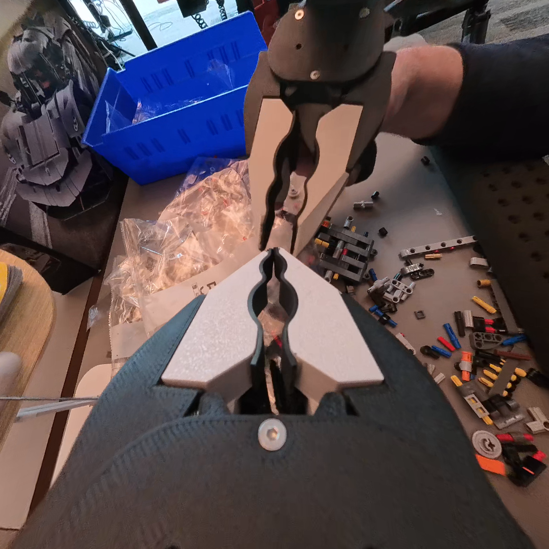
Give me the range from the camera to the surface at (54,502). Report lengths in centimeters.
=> 4.3 cm from the camera.
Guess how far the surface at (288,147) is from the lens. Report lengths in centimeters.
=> Estimated at 16.2 cm.
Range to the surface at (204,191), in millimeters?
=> 344 mm.
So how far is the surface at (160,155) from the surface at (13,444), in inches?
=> That's roughly 17.2 in.
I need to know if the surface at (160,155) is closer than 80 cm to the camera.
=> yes
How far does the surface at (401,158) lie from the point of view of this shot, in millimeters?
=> Around 322 mm.
